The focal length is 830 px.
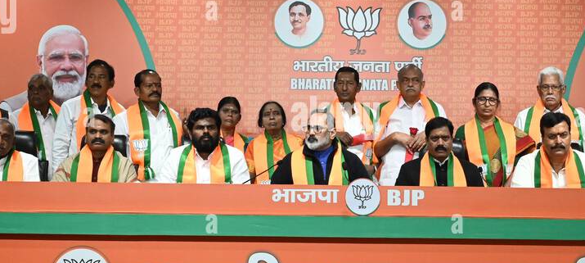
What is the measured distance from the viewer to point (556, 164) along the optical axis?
4.46 metres

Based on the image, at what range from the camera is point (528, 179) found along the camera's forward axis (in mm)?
4403

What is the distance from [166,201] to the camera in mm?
3962

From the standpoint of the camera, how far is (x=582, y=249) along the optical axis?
12.7 feet

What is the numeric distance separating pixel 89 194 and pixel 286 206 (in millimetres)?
933

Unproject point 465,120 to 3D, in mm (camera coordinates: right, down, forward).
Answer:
(1299, -87, 6204)

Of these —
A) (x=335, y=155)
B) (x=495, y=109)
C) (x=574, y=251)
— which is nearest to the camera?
(x=574, y=251)

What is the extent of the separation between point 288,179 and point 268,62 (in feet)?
6.25

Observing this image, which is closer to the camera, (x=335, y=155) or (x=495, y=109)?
(x=335, y=155)

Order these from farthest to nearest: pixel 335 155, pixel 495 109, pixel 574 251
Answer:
pixel 495 109 → pixel 335 155 → pixel 574 251

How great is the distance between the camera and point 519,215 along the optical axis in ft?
12.7

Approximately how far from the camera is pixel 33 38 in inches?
248

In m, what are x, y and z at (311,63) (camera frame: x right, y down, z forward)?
(0.14, -0.51, 6.25)

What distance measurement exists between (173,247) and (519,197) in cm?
165

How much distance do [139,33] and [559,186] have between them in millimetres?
3338

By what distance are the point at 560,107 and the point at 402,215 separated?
2.68m

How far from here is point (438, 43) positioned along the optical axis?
6.22 metres

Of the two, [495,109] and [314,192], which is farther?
[495,109]

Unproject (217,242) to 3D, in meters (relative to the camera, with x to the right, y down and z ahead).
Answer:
(-0.35, 0.53, 3.94)

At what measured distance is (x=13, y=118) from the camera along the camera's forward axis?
243 inches

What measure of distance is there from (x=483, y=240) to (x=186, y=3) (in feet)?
10.8

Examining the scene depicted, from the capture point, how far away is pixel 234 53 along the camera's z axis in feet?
20.5

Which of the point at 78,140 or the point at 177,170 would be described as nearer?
the point at 177,170
